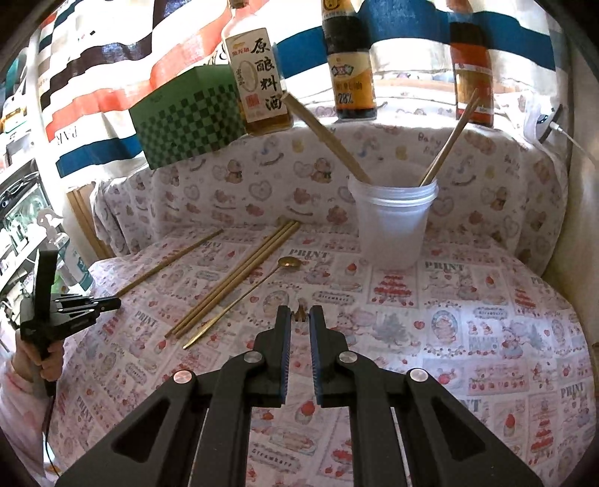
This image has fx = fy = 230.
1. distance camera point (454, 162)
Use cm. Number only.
22.4
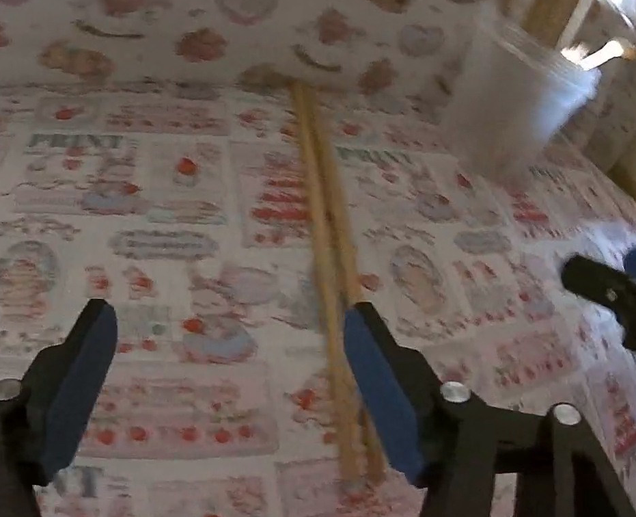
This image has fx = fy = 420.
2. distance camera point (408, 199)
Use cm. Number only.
23.7
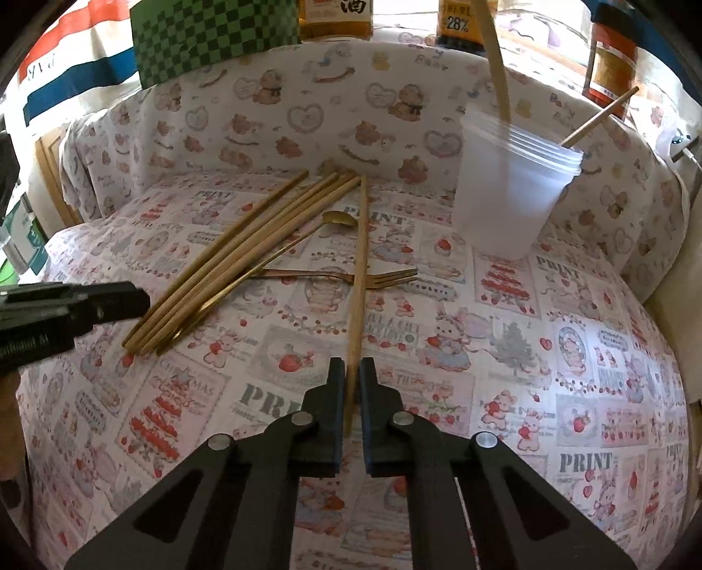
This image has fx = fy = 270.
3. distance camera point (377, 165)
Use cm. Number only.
24.7
